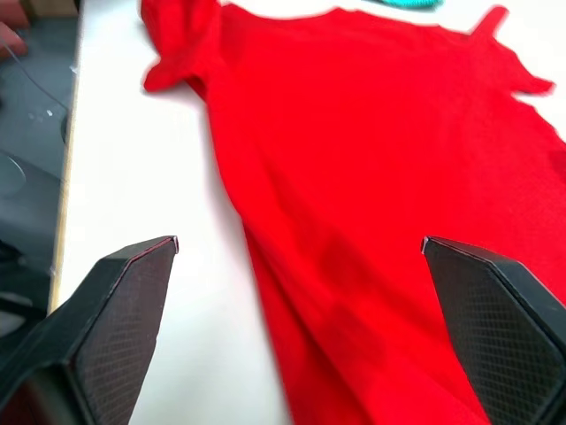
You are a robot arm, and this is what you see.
[request] What's farther from the viewpoint: point (186, 173) or point (299, 96)?
[reply] point (299, 96)
[request] What's farther from the viewpoint: point (268, 14) or point (500, 110)?
[reply] point (268, 14)
[request] What's farther from the viewpoint: point (396, 343) or point (76, 121)?
[reply] point (76, 121)
[request] Guess how far point (118, 144) is from the lens. (Unit: mm)
[reply] roughly 222 mm
[request] Estimate the real-world distance between point (299, 96) and point (186, 173). (Unit: mm)
[reply] roughly 106 mm
[request] How far from point (396, 343) is point (500, 110), in mm?
[reply] roughly 232 mm
[request] Say how far point (268, 14) is from point (118, 144). (Unit: mm)
[reply] roughly 220 mm
